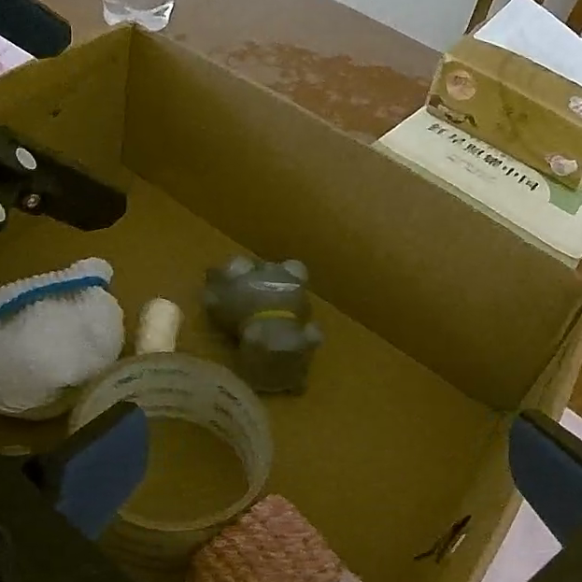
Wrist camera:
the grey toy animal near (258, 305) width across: 4.2 cm.
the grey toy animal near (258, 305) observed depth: 32.8 cm.
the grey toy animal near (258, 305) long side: 6.7 cm.
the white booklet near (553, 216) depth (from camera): 46.1 cm.
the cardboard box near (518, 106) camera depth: 47.1 cm.
